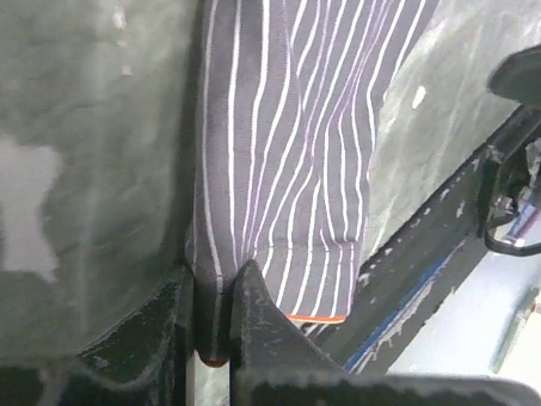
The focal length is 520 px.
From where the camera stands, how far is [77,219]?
4.58 inches

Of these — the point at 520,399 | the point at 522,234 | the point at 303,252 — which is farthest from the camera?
the point at 522,234

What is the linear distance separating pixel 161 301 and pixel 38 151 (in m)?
0.040

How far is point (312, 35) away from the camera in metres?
0.133

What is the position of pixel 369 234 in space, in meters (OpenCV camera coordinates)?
(0.046, 0.015, 0.245)

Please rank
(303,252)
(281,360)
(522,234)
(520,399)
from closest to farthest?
(520,399)
(281,360)
(303,252)
(522,234)

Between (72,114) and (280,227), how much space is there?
0.066m

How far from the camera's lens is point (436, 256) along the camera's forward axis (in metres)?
0.335

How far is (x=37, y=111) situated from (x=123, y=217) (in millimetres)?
36

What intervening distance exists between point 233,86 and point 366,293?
7.10 inches

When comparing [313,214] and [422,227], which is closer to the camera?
[313,214]

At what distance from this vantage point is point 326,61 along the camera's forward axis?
0.465ft

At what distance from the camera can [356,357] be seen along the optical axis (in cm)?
29.0

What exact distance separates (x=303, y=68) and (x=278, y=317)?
6.8 centimetres

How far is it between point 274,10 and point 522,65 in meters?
0.091

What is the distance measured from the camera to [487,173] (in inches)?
13.57

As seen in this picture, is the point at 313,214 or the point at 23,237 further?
the point at 313,214

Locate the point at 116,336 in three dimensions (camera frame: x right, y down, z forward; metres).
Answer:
(-0.027, 0.023, 0.087)

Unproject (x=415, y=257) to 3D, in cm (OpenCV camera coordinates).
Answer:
(8.4, 3.2, 30.5)

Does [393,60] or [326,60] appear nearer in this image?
[326,60]

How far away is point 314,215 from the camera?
0.155m

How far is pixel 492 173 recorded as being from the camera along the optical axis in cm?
34.2

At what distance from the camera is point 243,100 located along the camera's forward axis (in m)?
0.119
